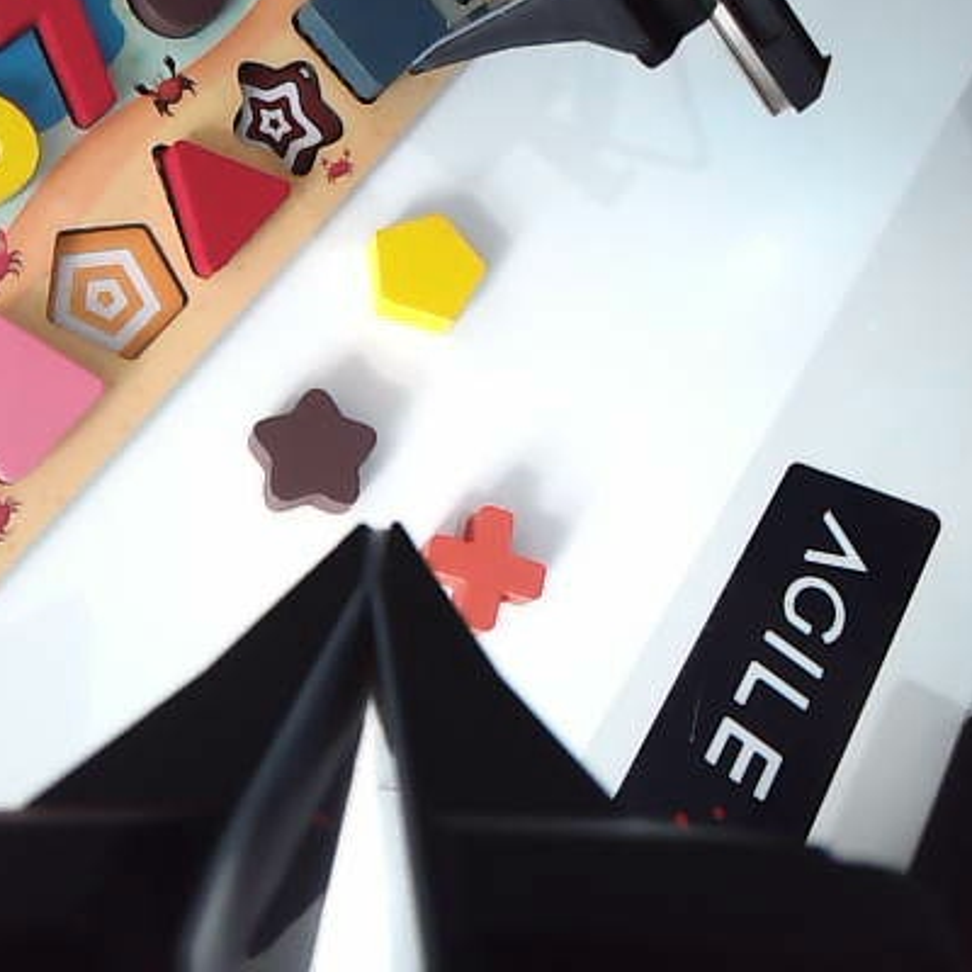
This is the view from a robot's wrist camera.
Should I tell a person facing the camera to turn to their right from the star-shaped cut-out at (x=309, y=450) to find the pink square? Yes
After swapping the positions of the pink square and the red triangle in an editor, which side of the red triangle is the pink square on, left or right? Right
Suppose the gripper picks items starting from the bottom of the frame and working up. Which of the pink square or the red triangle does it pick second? The red triangle
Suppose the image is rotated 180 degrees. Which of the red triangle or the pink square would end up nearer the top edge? The pink square
